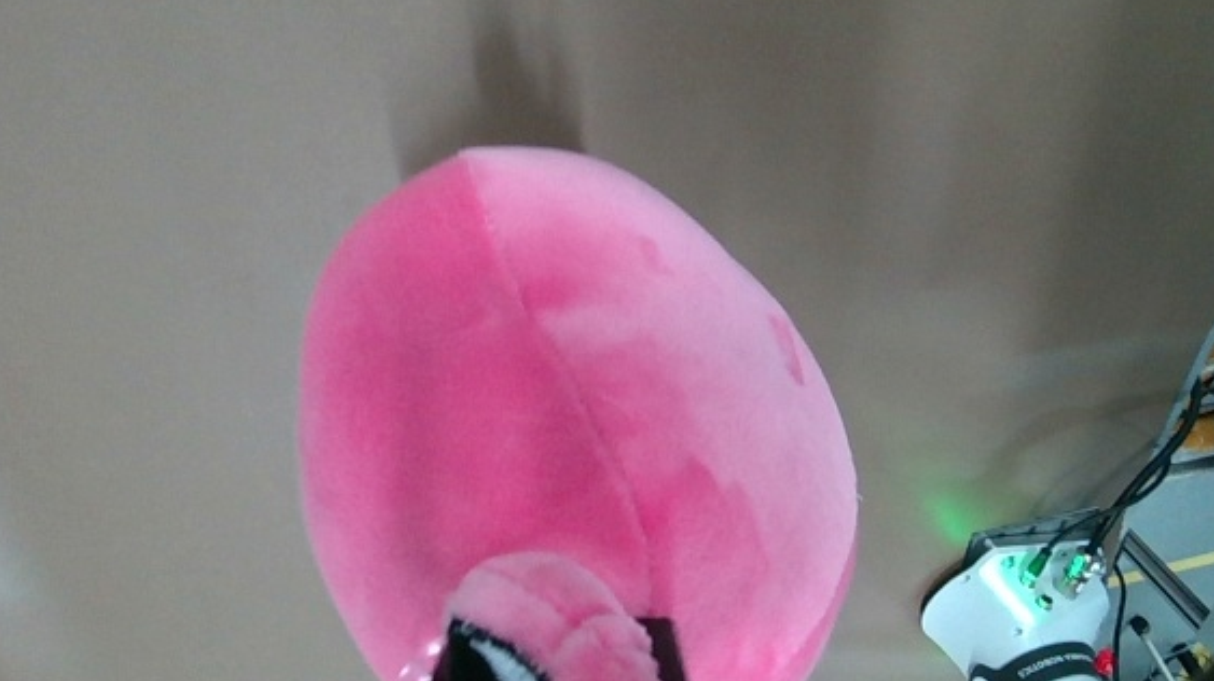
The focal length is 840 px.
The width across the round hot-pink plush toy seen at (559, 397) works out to 4.8 inches.
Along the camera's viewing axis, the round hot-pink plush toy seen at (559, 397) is 6.5 inches out.
